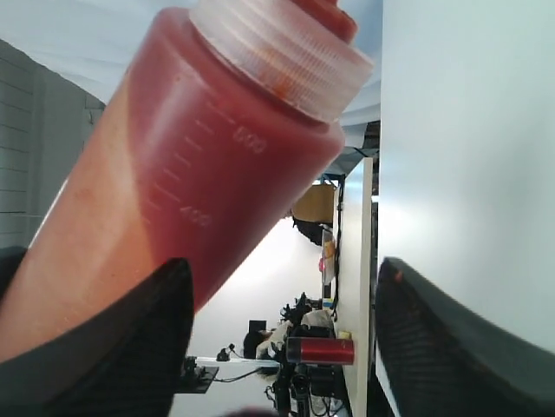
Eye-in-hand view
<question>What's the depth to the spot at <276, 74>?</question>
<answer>about 0.107 metres</answer>
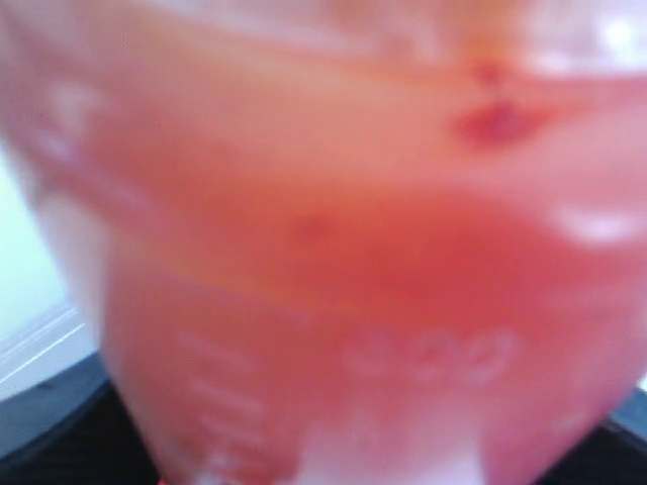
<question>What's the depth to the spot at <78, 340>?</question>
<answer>about 0.251 metres</answer>
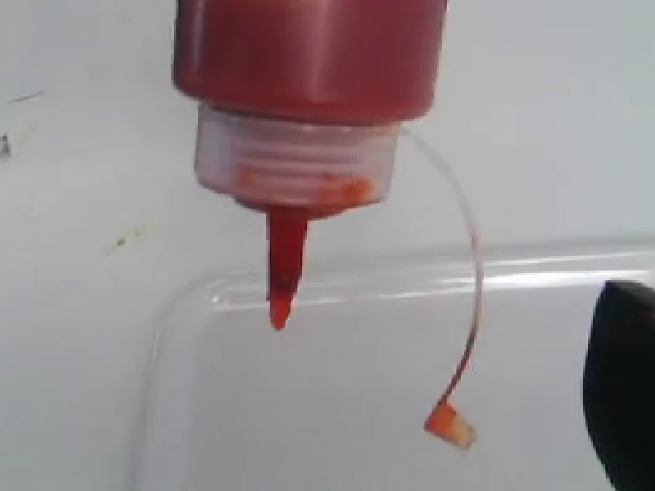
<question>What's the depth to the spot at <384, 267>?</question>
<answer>about 0.385 metres</answer>
